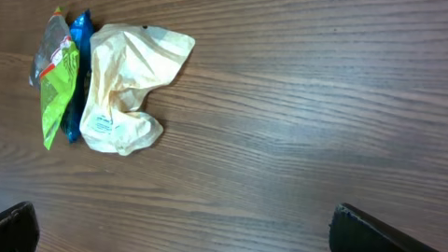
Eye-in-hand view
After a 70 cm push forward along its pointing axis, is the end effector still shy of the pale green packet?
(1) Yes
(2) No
2
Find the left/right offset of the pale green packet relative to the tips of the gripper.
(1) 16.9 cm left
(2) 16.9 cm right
1
